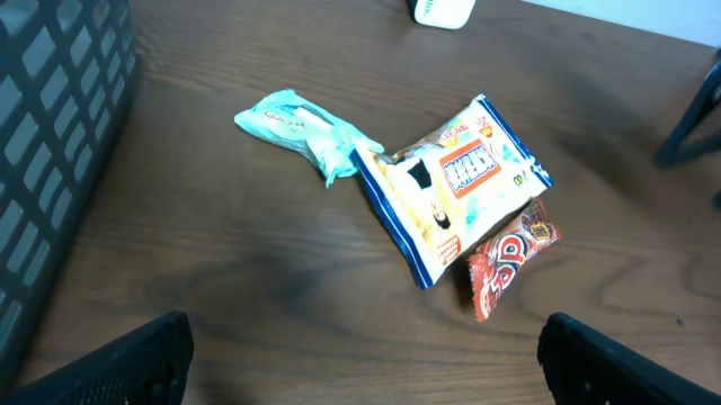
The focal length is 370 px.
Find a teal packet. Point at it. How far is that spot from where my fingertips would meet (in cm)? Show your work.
Where the fingertips would meet: pixel (359, 332), depth ≈ 9.5 cm
Teal packet: pixel (286, 119), depth ≈ 34.1 cm
Ahead = object depth - fingertip depth = 34.1 - 9.5 = 24.6 cm
Right of the fingertips ≈ -7.0 cm
Down from the fingertips ≈ -11.2 cm
Distance = sqrt(ahead^2 + right^2 + down^2) = sqrt(24.6^2 + (-7.0)^2 + (-11.2)^2) = 27.9 cm
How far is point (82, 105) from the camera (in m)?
0.227
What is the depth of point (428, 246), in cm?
31.5
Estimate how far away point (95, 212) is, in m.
0.277
